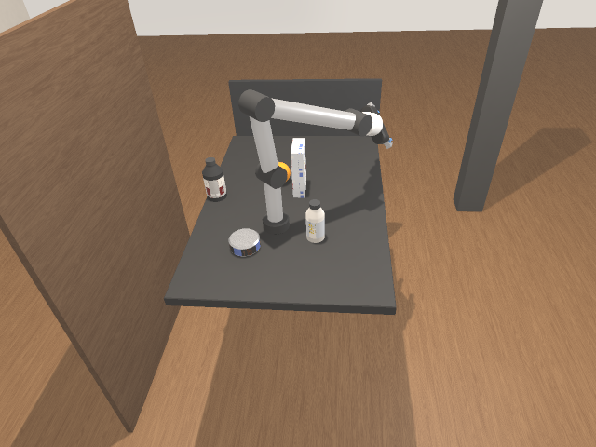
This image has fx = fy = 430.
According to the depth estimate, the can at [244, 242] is 1.16 m from the camera.
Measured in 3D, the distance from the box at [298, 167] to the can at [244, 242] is 0.30 m.
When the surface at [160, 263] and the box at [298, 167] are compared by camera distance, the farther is the surface at [160, 263].
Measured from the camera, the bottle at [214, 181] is 1.32 m away.
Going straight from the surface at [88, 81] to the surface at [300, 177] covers 0.67 m.
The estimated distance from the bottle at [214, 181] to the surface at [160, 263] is 0.61 m.
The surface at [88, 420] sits 1.59 m from the camera.
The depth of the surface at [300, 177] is 1.32 m.
